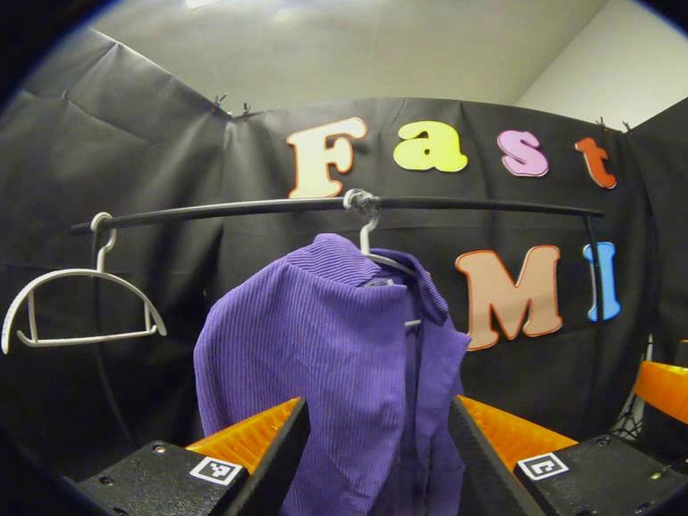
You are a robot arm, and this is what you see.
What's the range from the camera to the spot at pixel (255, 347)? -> 18.4 centimeters
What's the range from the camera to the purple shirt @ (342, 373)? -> 19.6 centimeters
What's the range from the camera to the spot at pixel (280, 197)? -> 79.3 centimeters
